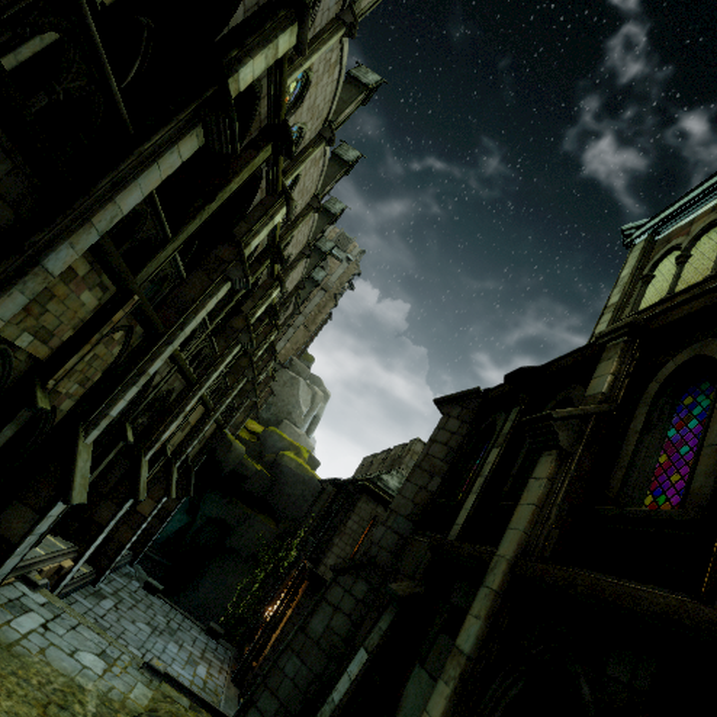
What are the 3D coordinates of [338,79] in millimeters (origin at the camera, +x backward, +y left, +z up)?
(-20092, 892, 12522)

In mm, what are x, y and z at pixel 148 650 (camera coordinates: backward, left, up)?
(-18694, 8049, -11172)

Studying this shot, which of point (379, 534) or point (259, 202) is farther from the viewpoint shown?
point (259, 202)

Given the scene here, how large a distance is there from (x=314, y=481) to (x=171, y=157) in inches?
1163

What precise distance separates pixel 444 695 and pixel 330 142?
74.2ft

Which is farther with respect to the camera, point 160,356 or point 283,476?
point 283,476

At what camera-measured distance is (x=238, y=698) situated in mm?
19613

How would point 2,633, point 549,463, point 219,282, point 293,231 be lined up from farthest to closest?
point 293,231 > point 219,282 > point 2,633 > point 549,463

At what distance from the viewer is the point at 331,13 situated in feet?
52.7

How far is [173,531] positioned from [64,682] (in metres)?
25.1

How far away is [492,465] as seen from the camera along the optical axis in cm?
777

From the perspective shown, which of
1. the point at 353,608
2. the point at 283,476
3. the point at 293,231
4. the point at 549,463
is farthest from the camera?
the point at 283,476

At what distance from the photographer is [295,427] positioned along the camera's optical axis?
43.5 metres

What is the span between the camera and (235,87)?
26.4ft

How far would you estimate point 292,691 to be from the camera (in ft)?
28.8

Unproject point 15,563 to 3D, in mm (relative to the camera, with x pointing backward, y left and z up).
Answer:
(-10888, 7720, -4589)

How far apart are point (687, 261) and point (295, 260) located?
27064 mm

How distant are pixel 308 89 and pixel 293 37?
10.7m

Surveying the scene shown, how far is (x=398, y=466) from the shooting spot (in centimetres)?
2470

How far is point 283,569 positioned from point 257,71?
28245 mm

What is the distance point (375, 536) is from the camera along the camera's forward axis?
982 centimetres

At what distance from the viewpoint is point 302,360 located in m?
55.6
